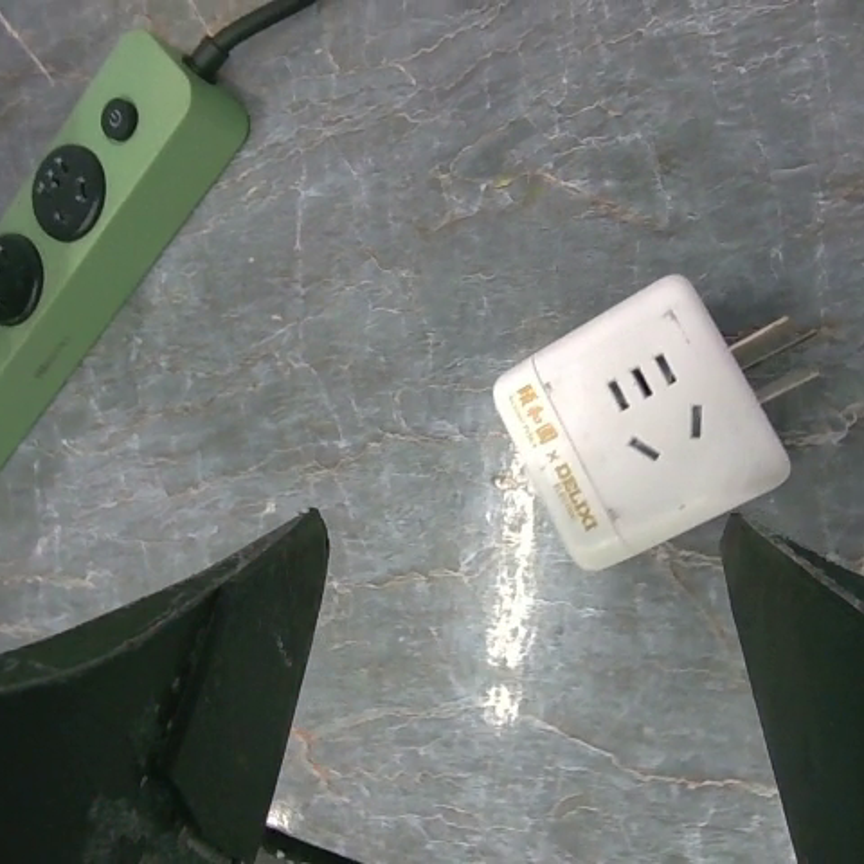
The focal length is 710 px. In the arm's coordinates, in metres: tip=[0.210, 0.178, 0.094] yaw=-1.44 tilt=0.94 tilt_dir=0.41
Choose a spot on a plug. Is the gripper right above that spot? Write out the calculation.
Plug: pixel (638, 427)
Going straight down, the gripper lands at: (561, 519)
Offset right in the image ≈ 0.019 m
Offset up in the image ≈ 0.022 m
Image right, in the arm's axes = (cos(yaw), sin(yaw)) = (cos(-1.44), sin(-1.44)) = (0.130, -0.991)
Image up, in the arm's axes = (-sin(yaw), cos(yaw)) = (0.991, 0.130)
Move = offset right · image right + offset up · image up = 0.019 · (0.130, -0.991) + 0.022 · (0.991, 0.130) = (0.024, -0.016) m
Goal = tip + move = (0.210, 0.178) + (0.024, -0.016) = (0.234, 0.162) m
Length of the move = √(0.024² + (-0.016)²) = 0.029 m
Lined up (within 0.02 m)? 0.029 ≥ 0.02, so no
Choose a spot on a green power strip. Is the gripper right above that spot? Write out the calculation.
Green power strip: pixel (150, 135)
Going straight down, the gripper lands at: (561, 519)
Offset right in the image ≈ -0.164 m
Offset up in the image ≈ 0.132 m
Image right, in the arm's axes = (cos(yaw), sin(yaw)) = (cos(-1.44), sin(-1.44)) = (0.130, -0.991)
Image up, in the arm's axes = (-sin(yaw), cos(yaw)) = (0.991, 0.130)
Move = offset right · image right + offset up · image up = -0.164 · (0.130, -0.991) + 0.132 · (0.991, 0.130) = (0.109, 0.180) m
Goal = tip + move = (0.210, 0.178) + (0.109, 0.180) = (0.319, 0.358) m
Length of the move = √(0.109² + 0.180²) = 0.210 m
Lined up (within 0.02 m)? 0.210 ≥ 0.02, so no
